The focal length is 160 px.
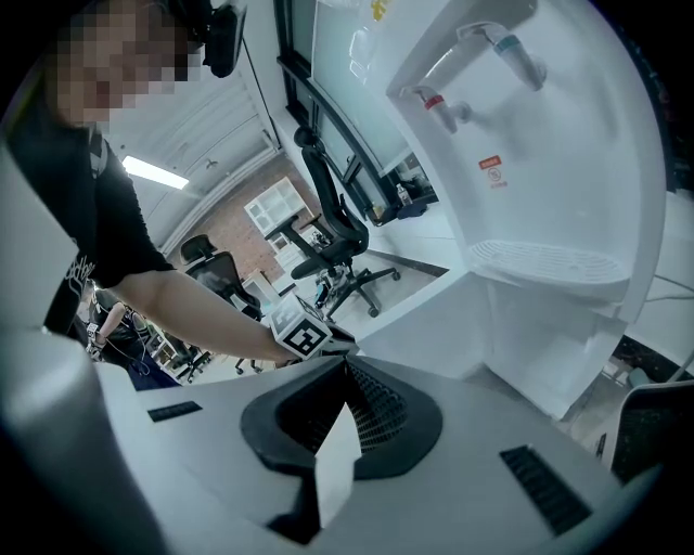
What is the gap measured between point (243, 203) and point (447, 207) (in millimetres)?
3695

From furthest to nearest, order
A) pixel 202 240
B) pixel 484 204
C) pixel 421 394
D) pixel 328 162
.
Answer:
pixel 328 162 > pixel 202 240 > pixel 484 204 > pixel 421 394

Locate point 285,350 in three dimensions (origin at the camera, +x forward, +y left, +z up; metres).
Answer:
(0.252, 0.103, -0.128)

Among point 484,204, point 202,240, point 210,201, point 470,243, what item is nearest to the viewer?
point 484,204

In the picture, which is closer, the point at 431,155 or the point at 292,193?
the point at 431,155

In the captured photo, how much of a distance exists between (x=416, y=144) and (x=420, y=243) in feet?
2.712

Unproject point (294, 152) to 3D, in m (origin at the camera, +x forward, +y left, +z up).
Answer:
(2.222, 0.855, 1.998)

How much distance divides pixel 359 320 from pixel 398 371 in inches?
40.68

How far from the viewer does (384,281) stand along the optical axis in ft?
4.375

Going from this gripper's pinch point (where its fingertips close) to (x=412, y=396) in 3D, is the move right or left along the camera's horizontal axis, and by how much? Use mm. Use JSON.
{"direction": "right", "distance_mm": 36}

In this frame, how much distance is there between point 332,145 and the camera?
1.771 m

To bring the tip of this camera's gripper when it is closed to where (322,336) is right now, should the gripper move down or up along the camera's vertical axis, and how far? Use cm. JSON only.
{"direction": "down", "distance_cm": 4.5}

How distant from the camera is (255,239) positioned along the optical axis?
119.47 inches

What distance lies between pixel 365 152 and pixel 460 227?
1.496 metres

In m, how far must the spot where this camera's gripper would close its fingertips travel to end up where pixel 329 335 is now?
0.153

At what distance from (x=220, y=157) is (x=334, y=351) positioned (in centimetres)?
361.3

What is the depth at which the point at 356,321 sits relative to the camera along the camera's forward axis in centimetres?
109.5

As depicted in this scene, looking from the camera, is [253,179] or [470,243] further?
[253,179]

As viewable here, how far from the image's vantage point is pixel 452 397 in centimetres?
5.4

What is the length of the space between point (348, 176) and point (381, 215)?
2.957 ft

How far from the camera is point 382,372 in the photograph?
85 mm

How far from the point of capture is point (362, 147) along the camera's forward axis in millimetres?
1289

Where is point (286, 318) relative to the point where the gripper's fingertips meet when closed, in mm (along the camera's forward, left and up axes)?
(131, 85, -13)

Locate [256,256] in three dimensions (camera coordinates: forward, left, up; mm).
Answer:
(3119, 1874, 386)

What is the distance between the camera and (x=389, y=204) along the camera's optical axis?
143.3 centimetres

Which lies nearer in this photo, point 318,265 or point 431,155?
point 431,155

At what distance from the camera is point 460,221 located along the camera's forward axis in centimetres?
23.7
